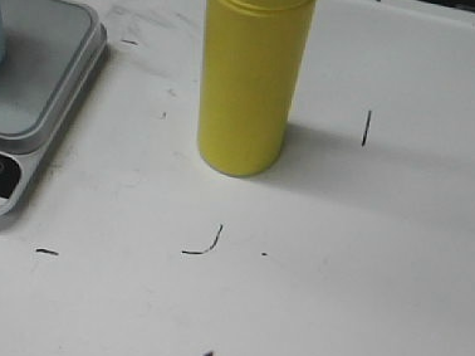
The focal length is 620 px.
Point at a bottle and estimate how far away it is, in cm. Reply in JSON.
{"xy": [258, 8], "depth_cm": 33.0}
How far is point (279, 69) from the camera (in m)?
0.372
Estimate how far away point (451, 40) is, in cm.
54.4
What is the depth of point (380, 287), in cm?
41.7
